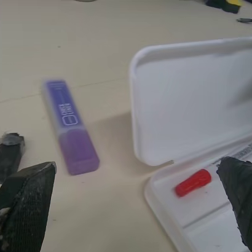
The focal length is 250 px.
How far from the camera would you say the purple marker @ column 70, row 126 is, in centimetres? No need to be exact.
22 centimetres
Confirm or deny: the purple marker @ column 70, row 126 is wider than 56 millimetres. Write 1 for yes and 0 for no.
0
